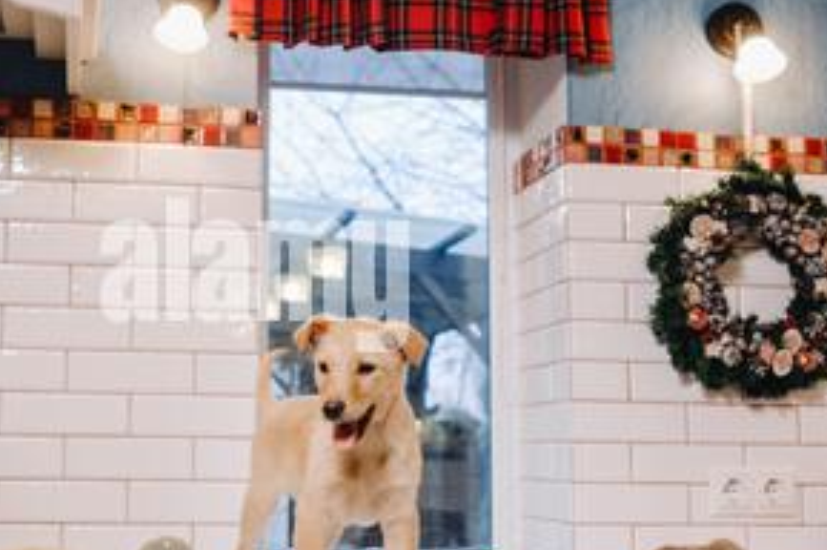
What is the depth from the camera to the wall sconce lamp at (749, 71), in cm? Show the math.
Opposite edges: (709, 12), (755, 149)
True size parallel to the image plane ≈ 30.2 cm
Apparent size = √((755 - 709)² + (149 - 12)²) = 145 px
Focal length ≈ 1180 px
Depth = focal length · true size / apparent size = 1180 · 30.2 / 145 = 245.8 cm
